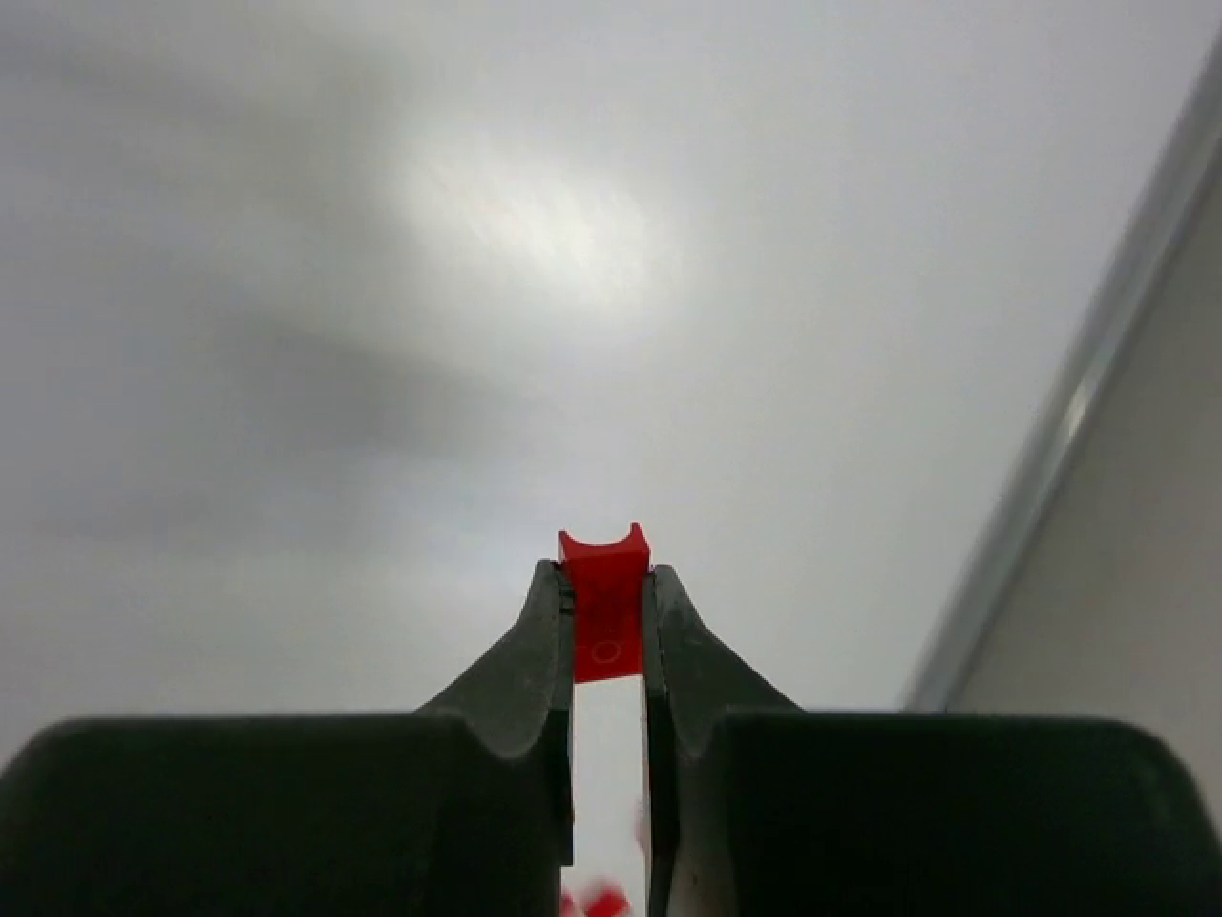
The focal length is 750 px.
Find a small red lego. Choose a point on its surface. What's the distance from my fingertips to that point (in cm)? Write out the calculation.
Where the fingertips would meet: pixel (610, 582), depth ≈ 14.9 cm
Small red lego: pixel (604, 553), depth ≈ 13.1 cm
Forward = object depth − fingertip depth = 13.1 − 14.9 = -1.8 cm
Right of the fingertips ≈ -0.1 cm
Down from the fingertips ≈ -0.8 cm
Distance = √(forward² + right² + down²) = √((-1.8)² + (-0.1)² + (-0.8)²) = 2.0 cm
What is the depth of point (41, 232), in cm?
19.8
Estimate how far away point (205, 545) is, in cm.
23.8
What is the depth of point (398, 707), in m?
0.280
